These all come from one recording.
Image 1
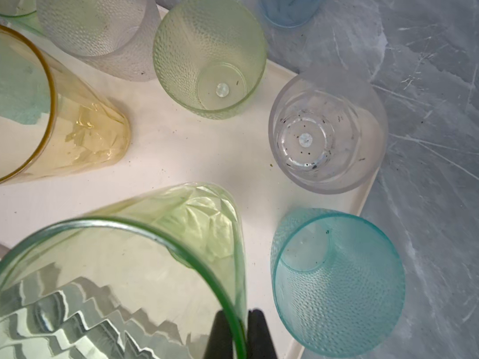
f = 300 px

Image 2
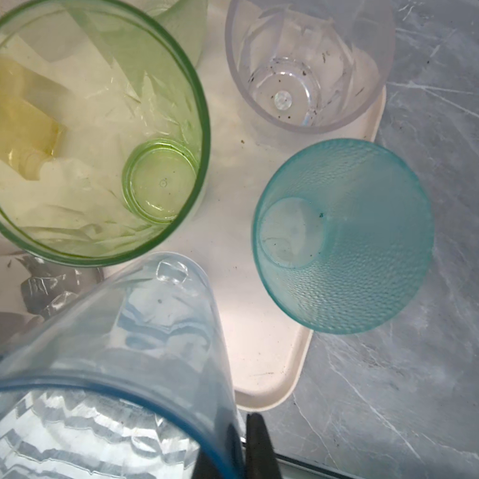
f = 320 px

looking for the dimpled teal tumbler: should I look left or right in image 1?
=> right
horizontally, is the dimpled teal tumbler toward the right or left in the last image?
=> right
